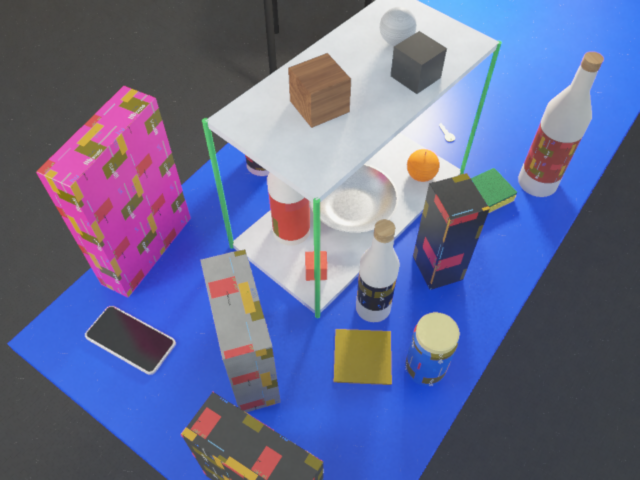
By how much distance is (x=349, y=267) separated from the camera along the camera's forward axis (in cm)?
107.9

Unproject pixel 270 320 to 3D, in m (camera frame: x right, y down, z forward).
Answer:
(-0.084, 0.136, 1.033)

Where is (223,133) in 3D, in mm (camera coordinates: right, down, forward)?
(-133, -147, 845)

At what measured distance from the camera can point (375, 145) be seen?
0.832 m

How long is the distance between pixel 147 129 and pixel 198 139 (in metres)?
1.327

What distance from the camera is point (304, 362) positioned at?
0.990m

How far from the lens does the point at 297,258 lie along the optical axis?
1090 millimetres

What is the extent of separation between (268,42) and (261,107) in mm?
1371

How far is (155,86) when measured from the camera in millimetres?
2380

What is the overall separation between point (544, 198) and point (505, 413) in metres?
0.720

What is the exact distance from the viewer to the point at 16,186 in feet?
6.872

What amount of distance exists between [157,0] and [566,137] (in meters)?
2.185

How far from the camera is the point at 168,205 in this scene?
1062 millimetres

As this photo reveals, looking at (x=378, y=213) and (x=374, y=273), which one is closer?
(x=374, y=273)

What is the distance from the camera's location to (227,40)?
2.539 m

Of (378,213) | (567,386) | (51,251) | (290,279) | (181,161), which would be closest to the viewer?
(290,279)

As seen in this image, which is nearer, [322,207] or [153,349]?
[153,349]

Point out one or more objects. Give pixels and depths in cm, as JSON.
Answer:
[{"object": "block", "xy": [418, 62], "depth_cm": 84.8}, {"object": "box", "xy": [241, 330], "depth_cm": 79.5}]
